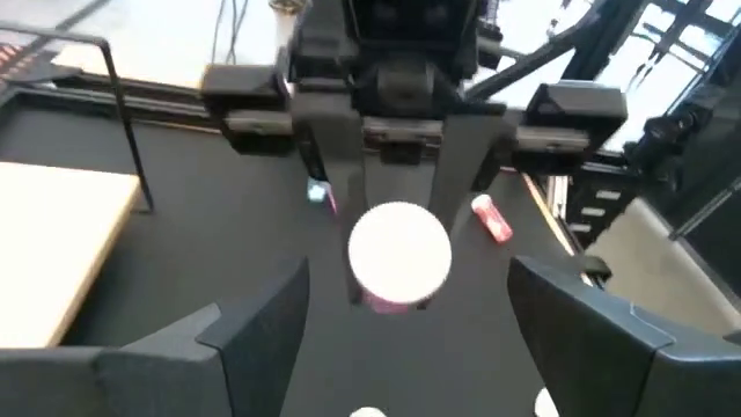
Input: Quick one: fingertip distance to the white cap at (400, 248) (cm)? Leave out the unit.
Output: 1.5
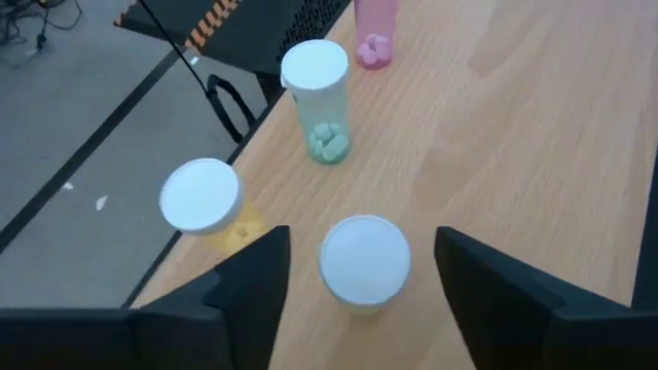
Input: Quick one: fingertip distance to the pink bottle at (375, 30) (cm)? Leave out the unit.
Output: 13.7
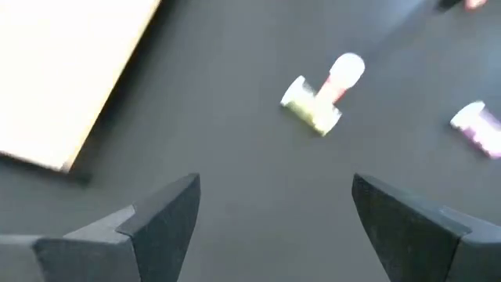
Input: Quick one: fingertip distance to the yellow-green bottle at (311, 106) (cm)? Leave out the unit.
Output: 18.9
